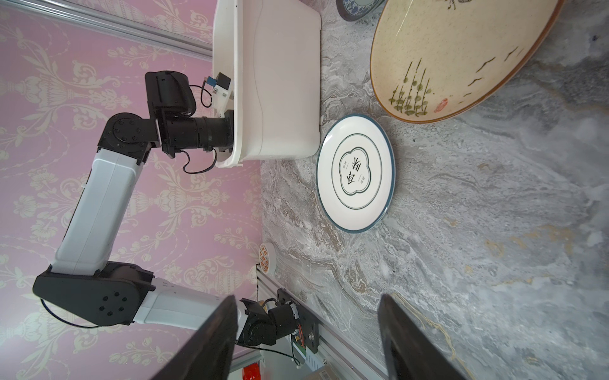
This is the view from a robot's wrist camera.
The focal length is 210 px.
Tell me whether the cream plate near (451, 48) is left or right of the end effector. right
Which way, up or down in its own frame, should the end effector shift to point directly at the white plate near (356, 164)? down
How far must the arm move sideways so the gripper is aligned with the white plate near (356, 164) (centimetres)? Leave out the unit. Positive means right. +8.3
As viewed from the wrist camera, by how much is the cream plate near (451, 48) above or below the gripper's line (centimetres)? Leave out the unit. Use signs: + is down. -11.0
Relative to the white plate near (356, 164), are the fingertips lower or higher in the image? lower
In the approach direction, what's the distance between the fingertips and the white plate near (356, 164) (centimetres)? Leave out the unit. 27.1
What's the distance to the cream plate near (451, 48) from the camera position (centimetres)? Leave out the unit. 23.1
